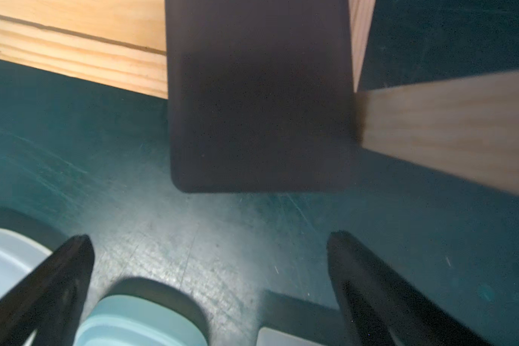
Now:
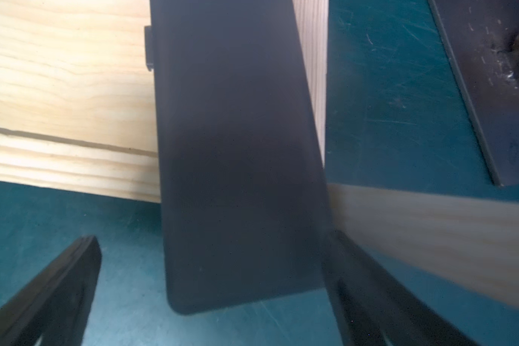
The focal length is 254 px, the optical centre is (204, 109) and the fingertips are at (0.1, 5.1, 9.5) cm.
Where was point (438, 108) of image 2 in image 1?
out of view
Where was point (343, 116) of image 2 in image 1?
[408, 4]
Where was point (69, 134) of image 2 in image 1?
[92, 31]
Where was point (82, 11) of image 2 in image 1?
out of view
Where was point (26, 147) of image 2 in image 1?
[57, 41]
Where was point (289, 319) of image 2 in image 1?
[313, 210]
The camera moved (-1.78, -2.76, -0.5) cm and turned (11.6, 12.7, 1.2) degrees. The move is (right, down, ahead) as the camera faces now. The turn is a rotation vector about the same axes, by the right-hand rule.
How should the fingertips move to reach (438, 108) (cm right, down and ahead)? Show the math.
Same point in image 1: out of view, so can't triangulate
Depth ≈ 18.1 cm
Right of the camera = (x - centre x) * depth / focal length = (438 - 204) * 18.1 / 254 = 16.7 cm
Down from the camera = (y - centre y) * depth / focal length = (108 - 109) * 18.1 / 254 = -0.1 cm
From the fingertips = (right, down, depth) - fingertips = (16.7, -0.1, 18.1) - (0.1, 5.1, 9.5) = (16.6, -5.2, 8.6) cm
If I closed now, would that point be between the fingertips? no
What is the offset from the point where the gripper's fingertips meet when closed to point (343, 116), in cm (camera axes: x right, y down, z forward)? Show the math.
Same point in image 1: (408, 4)
Lens distortion: small, but non-square pixels can throw off triangulation
Depth ≈ 17.0 cm
Right of the camera = (x - centre x) * depth / focal length = (343 - 204) * 17.0 / 254 = 9.3 cm
Down from the camera = (y - centre y) * depth / focal length = (116 - 109) * 17.0 / 254 = 0.5 cm
From the fingertips = (right, down, depth) - fingertips = (9.3, 0.5, 17.0) - (0.1, 5.1, 9.5) = (9.2, -4.6, 7.5) cm
If I closed now, would that point be between the fingertips? no
